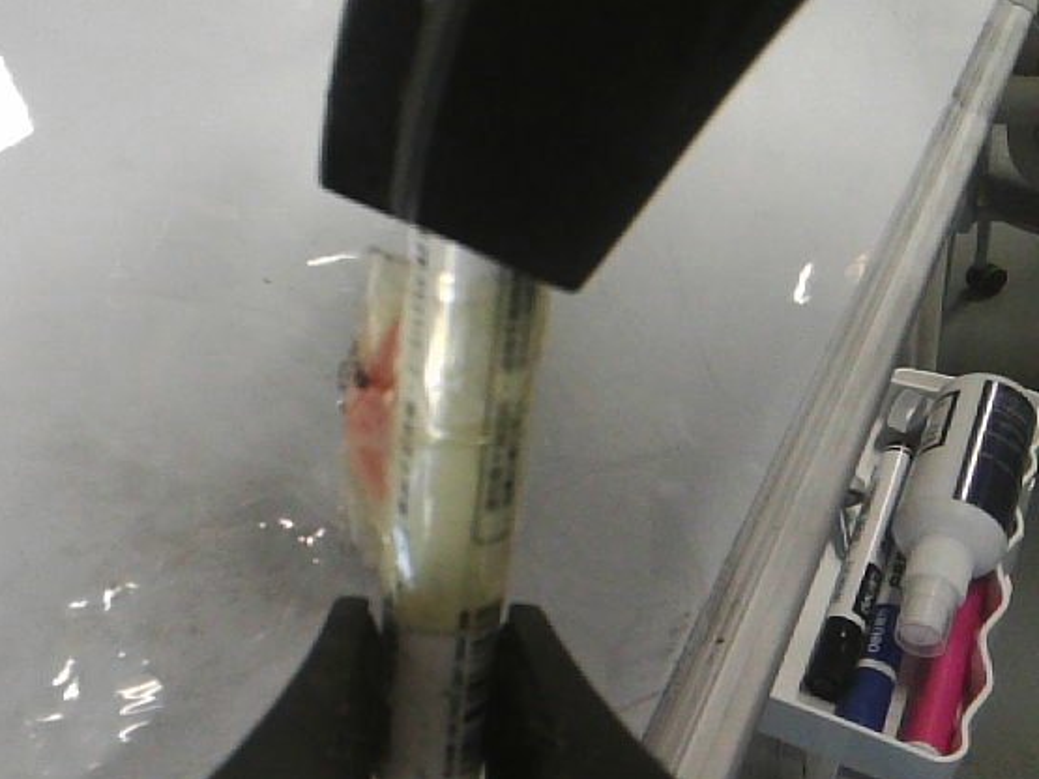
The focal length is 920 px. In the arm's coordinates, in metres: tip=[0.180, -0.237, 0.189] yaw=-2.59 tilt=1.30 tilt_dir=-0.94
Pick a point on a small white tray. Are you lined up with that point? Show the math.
Small white tray: pixel (858, 734)
Where the gripper would land if lowered vertically: (437, 671)
Error right in the picture ≈ 0.101 m
Error up in the picture ≈ 0.129 m, ignoring height (the point only appears below the landing spot because of the viewpoint)
Picture right, in the arm's axes = (cos(yaw), sin(yaw)) = (cos(-2.59), sin(-2.59)) = (-0.852, -0.524)
Picture up, in the arm's axes = (-sin(yaw), cos(yaw)) = (0.524, -0.852)
Move = error right * picture right + error up * picture up = 0.101 * (-0.852, -0.524) + 0.129 * (0.524, -0.852) = (-0.018, -0.163) m
New position = tip + move = (0.180, -0.237) + (-0.018, -0.163) = (0.162, -0.400) m
Distance to move = sqrt((-0.018)^2 + (-0.163)^2) = 0.164 m
Lined up (within 0.02 m)? 0.164 >= 0.02, so no
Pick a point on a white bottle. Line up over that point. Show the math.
White bottle: pixel (983, 467)
Where the gripper would land if lowered vertically: (437, 671)
Error right in the picture ≈ 0.184 m
Error up in the picture ≈ 0.223 m
Picture right, in the arm's axes = (cos(yaw), sin(yaw)) = (cos(-2.59), sin(-2.59)) = (-0.852, -0.524)
Picture up, in the arm's axes = (-sin(yaw), cos(yaw)) = (0.524, -0.852)
Move = error right * picture right + error up * picture up = 0.184 * (-0.852, -0.524) + 0.223 * (0.524, -0.852) = (-0.040, -0.286) m
New position = tip + move = (0.180, -0.237) + (-0.040, -0.286) = (0.140, -0.523) m
Distance to move = sqrt((-0.040)^2 + (-0.286)^2) = 0.289 m
Already lined up (within 0.02 m)? 0.289 >= 0.02, so no
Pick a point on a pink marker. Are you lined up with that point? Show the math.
Pink marker: pixel (951, 656)
Where the gripper would land if lowered vertically: (437, 671)
Error right in the picture ≈ 0.146 m
Error up in the picture ≈ 0.158 m
Picture right, in the arm's axes = (cos(yaw), sin(yaw)) = (cos(-2.59), sin(-2.59)) = (-0.852, -0.524)
Picture up, in the arm's axes = (-sin(yaw), cos(yaw)) = (0.524, -0.852)
Move = error right * picture right + error up * picture up = 0.146 * (-0.852, -0.524) + 0.158 * (0.524, -0.852) = (-0.042, -0.211) m
New position = tip + move = (0.180, -0.237) + (-0.042, -0.211) = (0.138, -0.448) m
Distance to move = sqrt((-0.042)^2 + (-0.211)^2) = 0.215 m
Lined up (within 0.02 m)? 0.215 >= 0.02, so no
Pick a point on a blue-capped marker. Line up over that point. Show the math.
Blue-capped marker: pixel (871, 684)
Where the gripper would land if lowered vertically: (437, 671)
Error right in the picture ≈ 0.114 m
Error up in the picture ≈ 0.151 m
Picture right, in the arm's axes = (cos(yaw), sin(yaw)) = (cos(-2.59), sin(-2.59)) = (-0.852, -0.524)
Picture up, in the arm's axes = (-sin(yaw), cos(yaw)) = (0.524, -0.852)
Move = error right * picture right + error up * picture up = 0.114 * (-0.852, -0.524) + 0.151 * (0.524, -0.852) = (-0.018, -0.188) m
New position = tip + move = (0.180, -0.237) + (-0.018, -0.188) = (0.162, -0.425) m
Distance to move = sqrt((-0.018)^2 + (-0.188)^2) = 0.189 m
Already lined up (within 0.02 m)? 0.189 >= 0.02, so no
